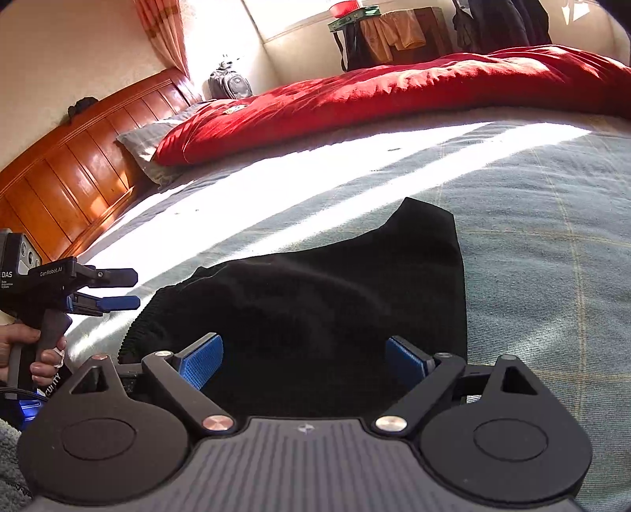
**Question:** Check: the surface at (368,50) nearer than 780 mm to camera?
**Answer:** No

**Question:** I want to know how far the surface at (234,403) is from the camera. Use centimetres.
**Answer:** 20.3 cm

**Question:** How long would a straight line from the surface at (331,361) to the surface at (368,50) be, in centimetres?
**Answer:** 186.7 cm

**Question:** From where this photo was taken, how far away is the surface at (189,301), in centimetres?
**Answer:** 28.8 cm

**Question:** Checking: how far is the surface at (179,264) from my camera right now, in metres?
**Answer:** 0.466 m

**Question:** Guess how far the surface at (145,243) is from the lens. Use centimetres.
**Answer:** 62.9 cm

